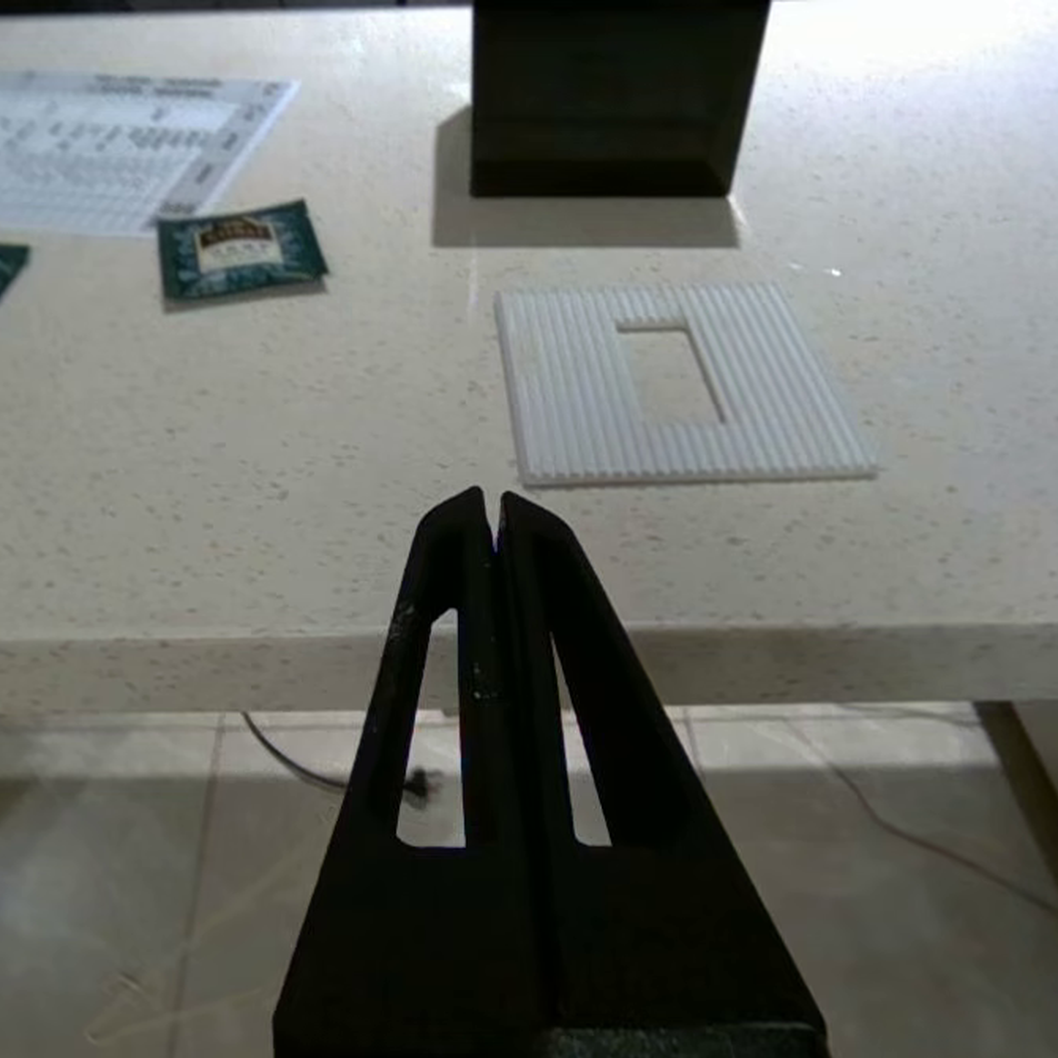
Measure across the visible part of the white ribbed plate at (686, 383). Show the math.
Real size ≈ 12.4 cm
Endpoints: (509, 387), (832, 380)
Size in the image = √((832 − 509)² + (387 − 380)²) = 323 px
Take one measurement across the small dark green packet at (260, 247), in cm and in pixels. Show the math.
Real size ≈ 7.1 cm
Endpoints: (161, 262), (315, 240)
Size in the image = √((315 − 161)² + (262 − 240)²) = 156 px
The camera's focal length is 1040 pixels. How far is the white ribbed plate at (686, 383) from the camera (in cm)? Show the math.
Distance from the camera = focal length × real size ÷ size in the image = 1040 × 12.4 ÷ 323 = 39.9 cm
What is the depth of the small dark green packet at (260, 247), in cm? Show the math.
Distance from the camera = focal length × real size ÷ size in the image = 1040 × 7.1 ÷ 156 = 47.3 cm
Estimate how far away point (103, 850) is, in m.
1.203
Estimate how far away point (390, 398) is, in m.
0.395
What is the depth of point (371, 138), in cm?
57.0
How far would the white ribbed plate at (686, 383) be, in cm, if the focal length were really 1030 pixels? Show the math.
Distance from the camera = focal length × real size ÷ size in the image = 1030 × 12.4 ÷ 323 = 39.5 cm
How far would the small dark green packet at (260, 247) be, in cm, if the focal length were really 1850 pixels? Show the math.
Distance from the camera = focal length × real size ÷ size in the image = 1850 × 7.1 ÷ 156 = 84.2 cm
